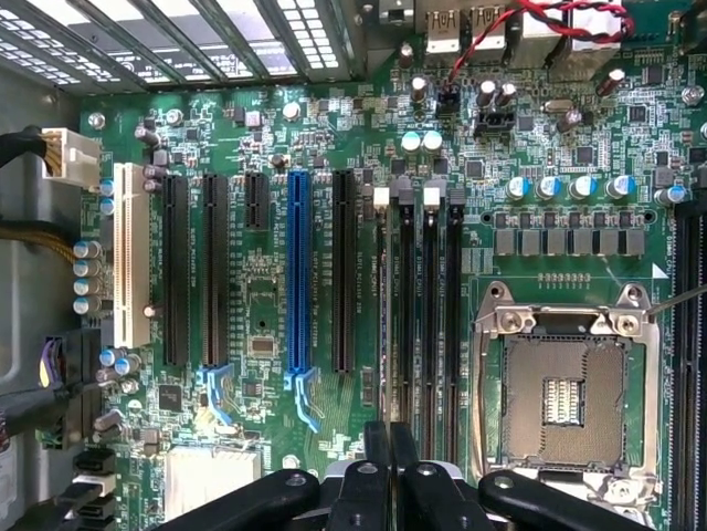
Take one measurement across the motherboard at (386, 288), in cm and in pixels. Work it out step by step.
Real size ≈ 26.8 cm
Opposite edges: (84, 289), (673, 288)
Size in the image = √((673 - 84)² + (289 - 288)²) = 589 px
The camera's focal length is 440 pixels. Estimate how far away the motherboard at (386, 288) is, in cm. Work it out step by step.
Distance from the camera = focal length · real size / size in the image = 440 · 26.8 / 589 = 20.0 cm
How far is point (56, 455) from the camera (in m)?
0.213
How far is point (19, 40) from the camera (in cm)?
16.4
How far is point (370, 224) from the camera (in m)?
0.199
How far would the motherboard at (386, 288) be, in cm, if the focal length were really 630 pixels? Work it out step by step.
Distance from the camera = focal length · real size / size in the image = 630 · 26.8 / 589 = 28.7 cm
